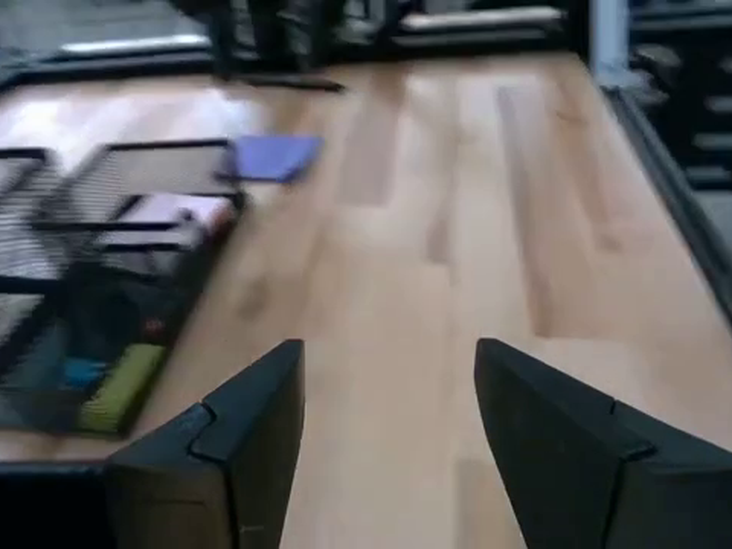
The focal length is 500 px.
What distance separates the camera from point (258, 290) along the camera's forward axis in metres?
0.301

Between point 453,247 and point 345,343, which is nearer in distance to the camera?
point 345,343

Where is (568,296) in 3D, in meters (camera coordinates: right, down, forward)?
(0.110, 0.012, 0.273)

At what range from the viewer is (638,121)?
0.420 m

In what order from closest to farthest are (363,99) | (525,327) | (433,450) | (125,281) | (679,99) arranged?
(433,450), (525,327), (125,281), (363,99), (679,99)

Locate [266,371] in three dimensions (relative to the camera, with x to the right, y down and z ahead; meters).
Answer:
(-0.018, 0.017, 0.086)

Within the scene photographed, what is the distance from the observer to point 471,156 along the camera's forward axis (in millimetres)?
402

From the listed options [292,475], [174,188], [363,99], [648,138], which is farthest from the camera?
[363,99]

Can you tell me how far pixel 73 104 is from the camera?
23.39 inches

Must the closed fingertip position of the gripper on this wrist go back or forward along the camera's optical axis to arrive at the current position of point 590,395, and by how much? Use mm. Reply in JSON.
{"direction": "back", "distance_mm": 32}

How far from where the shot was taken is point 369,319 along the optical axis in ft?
0.901

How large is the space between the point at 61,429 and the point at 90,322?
6.5 cm

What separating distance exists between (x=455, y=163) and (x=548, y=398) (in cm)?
33.8

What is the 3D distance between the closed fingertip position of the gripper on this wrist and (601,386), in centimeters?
15.9

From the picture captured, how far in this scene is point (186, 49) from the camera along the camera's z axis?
0.661 metres

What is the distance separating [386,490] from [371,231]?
0.589ft

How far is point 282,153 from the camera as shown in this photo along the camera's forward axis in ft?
1.407

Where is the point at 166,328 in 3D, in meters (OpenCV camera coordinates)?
(-0.111, 0.030, 0.272)

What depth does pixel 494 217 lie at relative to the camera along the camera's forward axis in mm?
335

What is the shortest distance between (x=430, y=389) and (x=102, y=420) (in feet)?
0.505

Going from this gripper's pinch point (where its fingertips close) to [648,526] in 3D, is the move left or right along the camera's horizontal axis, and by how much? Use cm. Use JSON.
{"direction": "right", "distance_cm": 2.5}

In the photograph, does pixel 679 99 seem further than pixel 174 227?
Yes

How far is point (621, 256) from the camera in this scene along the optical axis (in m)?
0.294

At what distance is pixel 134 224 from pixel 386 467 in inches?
7.81

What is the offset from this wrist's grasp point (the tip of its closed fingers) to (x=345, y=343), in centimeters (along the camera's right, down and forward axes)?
(-1.8, 1.7, 15.3)

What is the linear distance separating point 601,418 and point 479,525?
0.140 meters

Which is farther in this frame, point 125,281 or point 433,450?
point 125,281
